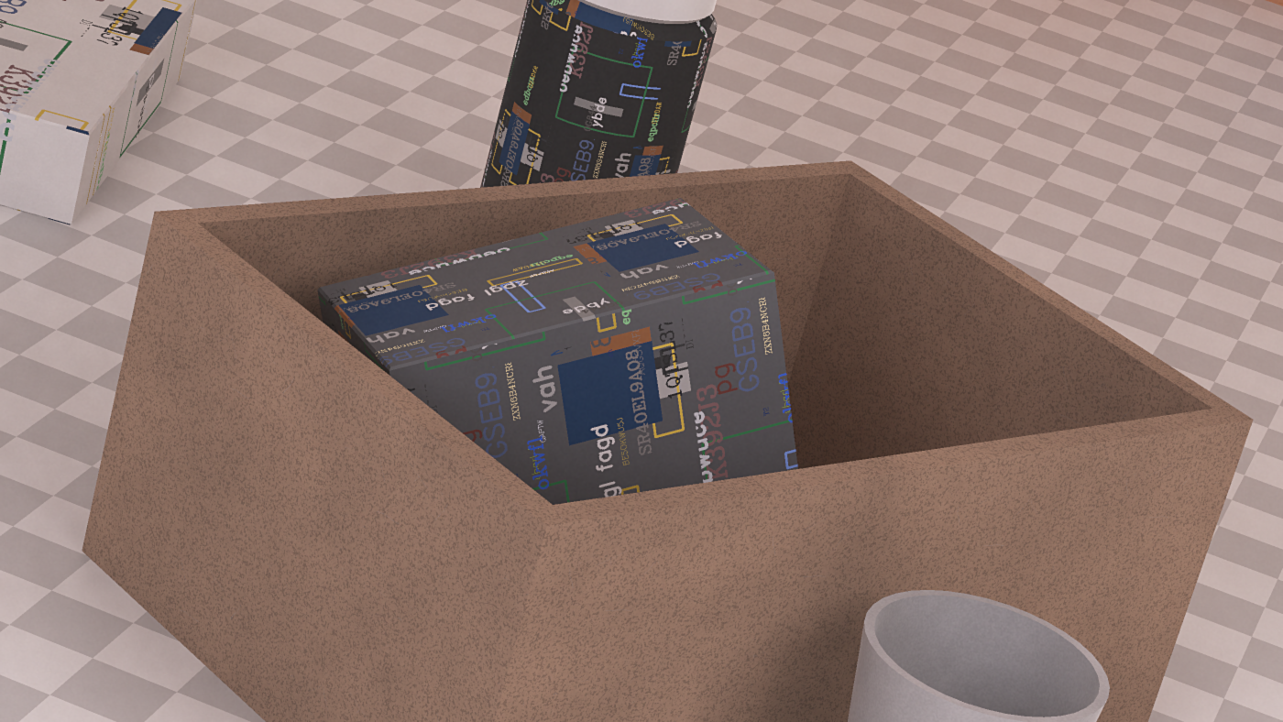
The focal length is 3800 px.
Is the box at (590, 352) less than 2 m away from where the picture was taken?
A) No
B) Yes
B
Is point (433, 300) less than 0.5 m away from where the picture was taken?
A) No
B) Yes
A
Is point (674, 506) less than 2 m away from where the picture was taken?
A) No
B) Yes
B
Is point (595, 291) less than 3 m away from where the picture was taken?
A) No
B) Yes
B
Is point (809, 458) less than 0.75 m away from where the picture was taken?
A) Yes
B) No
B
